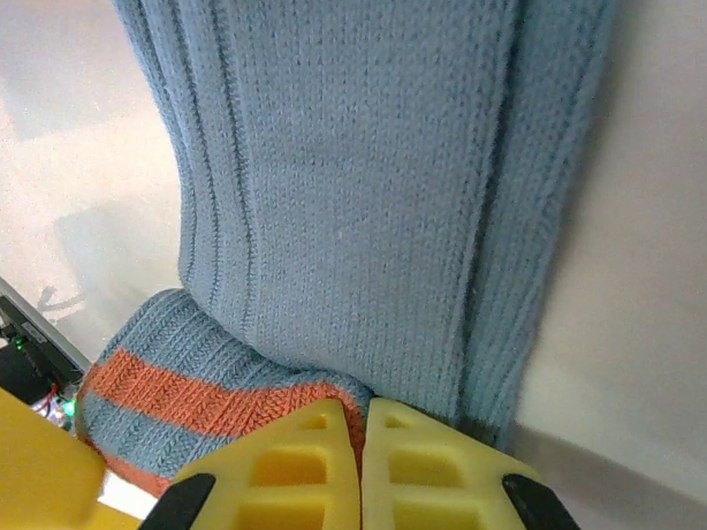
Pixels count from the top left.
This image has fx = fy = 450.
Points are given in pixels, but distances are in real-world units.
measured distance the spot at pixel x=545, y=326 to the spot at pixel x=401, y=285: 1 inch
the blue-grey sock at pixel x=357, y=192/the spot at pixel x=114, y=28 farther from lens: the spot at pixel x=114, y=28
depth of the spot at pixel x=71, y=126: 6 inches
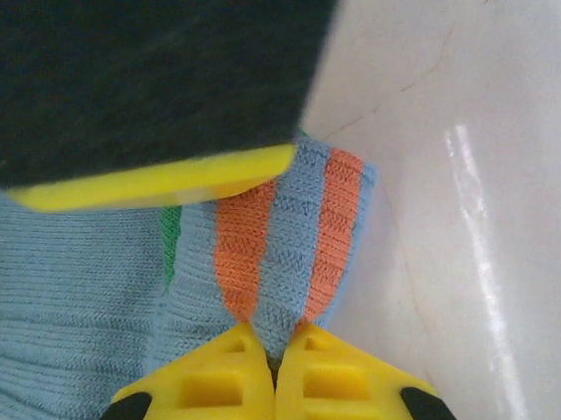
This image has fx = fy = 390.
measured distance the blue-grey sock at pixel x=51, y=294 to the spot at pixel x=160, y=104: 4 inches
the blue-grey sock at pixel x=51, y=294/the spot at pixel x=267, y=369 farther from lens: the blue-grey sock at pixel x=51, y=294
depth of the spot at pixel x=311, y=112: 5 inches
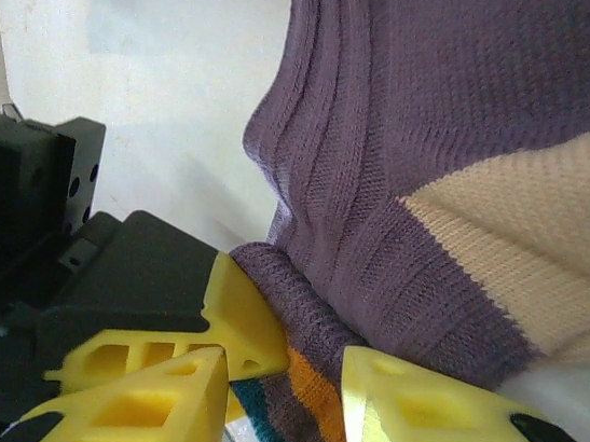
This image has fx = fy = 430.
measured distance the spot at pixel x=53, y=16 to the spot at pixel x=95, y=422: 14 inches
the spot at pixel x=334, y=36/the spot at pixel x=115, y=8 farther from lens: the spot at pixel x=115, y=8
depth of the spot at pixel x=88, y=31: 11 inches
